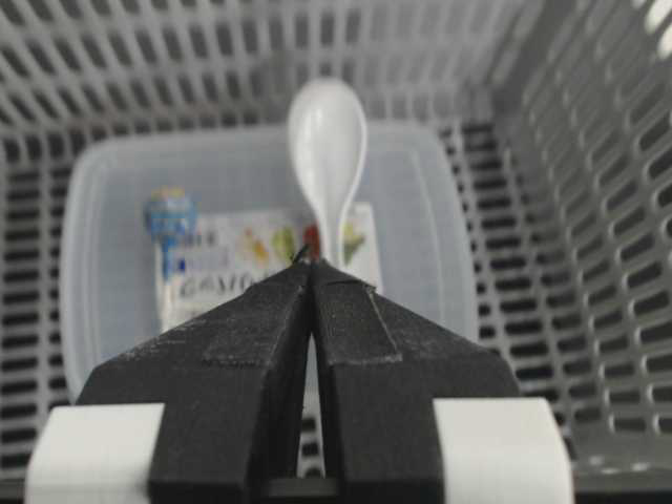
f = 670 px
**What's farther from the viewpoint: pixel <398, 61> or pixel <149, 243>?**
pixel <398, 61>

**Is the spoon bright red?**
No, the spoon is white.

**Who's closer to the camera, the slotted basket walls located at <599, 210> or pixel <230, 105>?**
the slotted basket walls located at <599, 210>

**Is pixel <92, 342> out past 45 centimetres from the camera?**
nope

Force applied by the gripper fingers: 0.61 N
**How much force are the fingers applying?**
0.61 N

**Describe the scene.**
A black gripper with white blocks at its sides reaches down into a grey slotted basket. A white spoon is at the gripper's tips, above a translucent plastic container with a colourful label.

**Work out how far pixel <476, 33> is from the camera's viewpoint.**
40.6 centimetres

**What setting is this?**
It is the inside of a grey plastic basket with slotted walls and a slotted floor.

